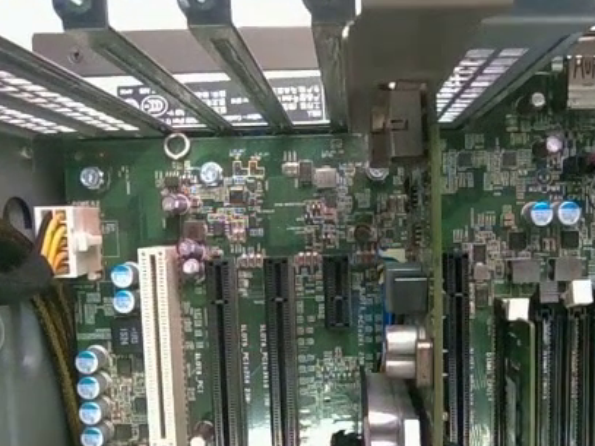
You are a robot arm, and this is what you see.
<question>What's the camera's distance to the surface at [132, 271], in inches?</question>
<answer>Its depth is about 8.0 inches.</answer>
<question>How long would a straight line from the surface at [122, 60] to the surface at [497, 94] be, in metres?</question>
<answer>It comes to 0.091 metres.</answer>
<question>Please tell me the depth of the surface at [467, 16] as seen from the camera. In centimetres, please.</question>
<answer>It's 9.1 centimetres away.</answer>
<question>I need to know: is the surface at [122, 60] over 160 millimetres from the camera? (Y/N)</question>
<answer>N</answer>
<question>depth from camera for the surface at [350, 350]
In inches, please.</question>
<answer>I'd say 8.0 inches.</answer>
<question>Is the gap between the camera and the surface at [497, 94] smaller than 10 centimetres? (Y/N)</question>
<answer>N</answer>
